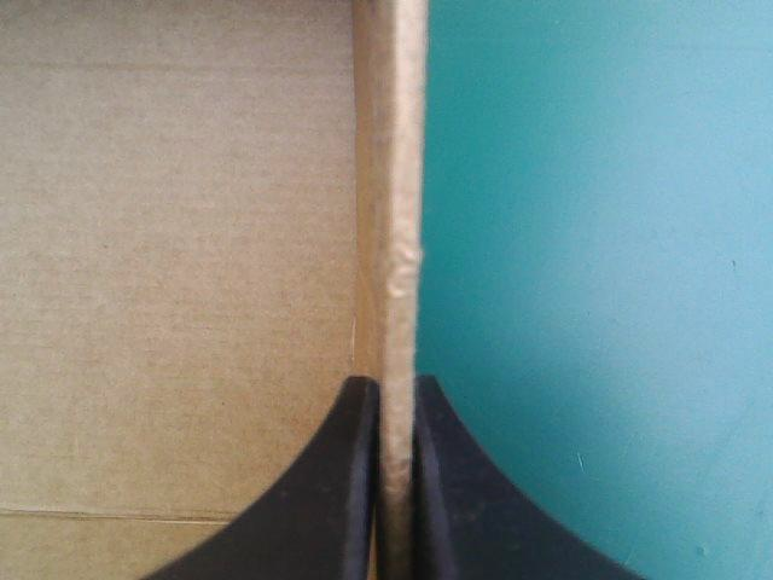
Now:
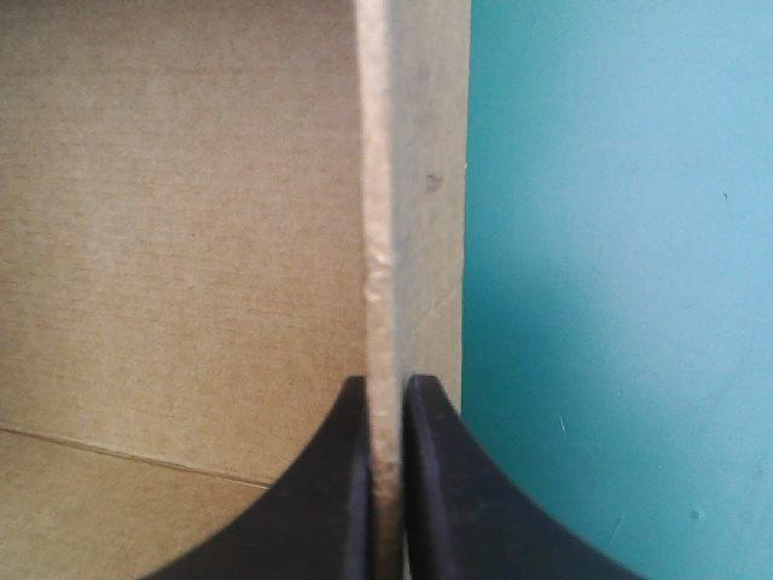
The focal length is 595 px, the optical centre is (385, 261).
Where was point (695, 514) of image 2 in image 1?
[699, 551]
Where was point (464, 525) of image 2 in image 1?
on the gripper
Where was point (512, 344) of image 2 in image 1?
[536, 387]
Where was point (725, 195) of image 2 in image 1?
[731, 263]
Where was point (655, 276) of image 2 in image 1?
[667, 331]
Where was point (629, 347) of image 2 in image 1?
[643, 394]
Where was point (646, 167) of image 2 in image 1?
[661, 235]
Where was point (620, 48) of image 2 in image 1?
[640, 132]
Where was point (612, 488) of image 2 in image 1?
[624, 524]
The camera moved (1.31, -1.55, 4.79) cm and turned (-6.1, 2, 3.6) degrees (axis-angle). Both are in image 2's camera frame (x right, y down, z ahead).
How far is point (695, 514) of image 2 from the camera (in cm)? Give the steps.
Same point in image 1: (699, 551)
Lens distortion: small
Corrected for the turn = (699, 551) rotated by (6.1, -2, -3.6) degrees = (675, 454)
Parallax in y = 454 - 514 = -60 px
Pixels from centre = 454 - 261 = 193 px
Depth = (focal length * move down - pixels from centre * move ahead) / parallax = (595 * (-1.55) - 193 * 4.79) / (-60) = (-922.25 - 924.47) / (-60) = -1846.72 / (-60) = 30.8 cm
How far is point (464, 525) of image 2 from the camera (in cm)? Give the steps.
Same point in image 1: it moves with the camera, so can't triangulate
Depth by eye ~ 7.0 cm
